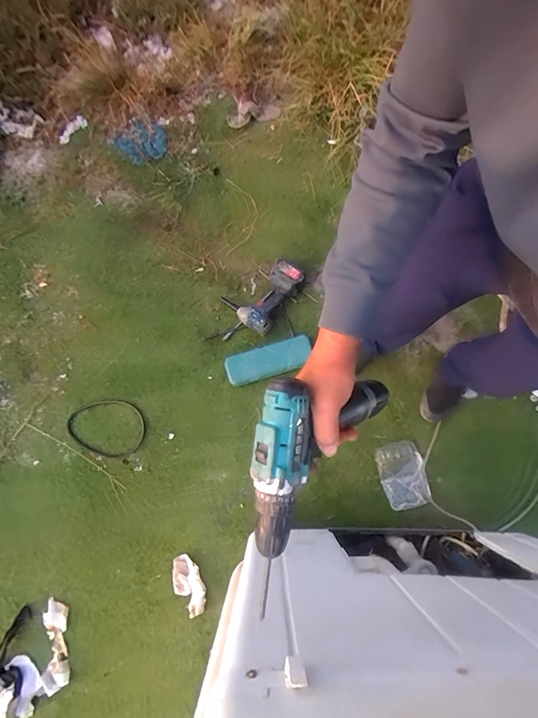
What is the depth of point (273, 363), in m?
1.279
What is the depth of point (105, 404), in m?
1.284
